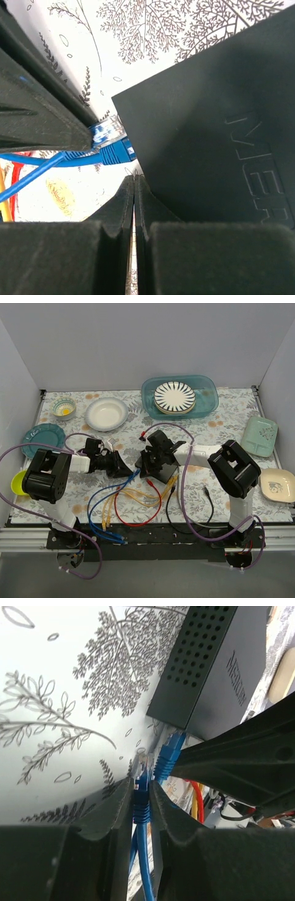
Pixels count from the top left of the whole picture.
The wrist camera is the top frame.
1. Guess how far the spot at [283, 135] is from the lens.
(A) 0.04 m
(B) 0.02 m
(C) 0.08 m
(C)
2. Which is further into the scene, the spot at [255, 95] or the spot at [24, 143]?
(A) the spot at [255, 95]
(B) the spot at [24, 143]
(B)
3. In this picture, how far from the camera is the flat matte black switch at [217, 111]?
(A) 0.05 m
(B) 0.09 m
(B)
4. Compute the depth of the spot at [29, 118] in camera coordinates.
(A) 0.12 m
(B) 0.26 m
(A)
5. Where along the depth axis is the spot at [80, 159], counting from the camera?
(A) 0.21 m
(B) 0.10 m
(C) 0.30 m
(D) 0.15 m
(D)
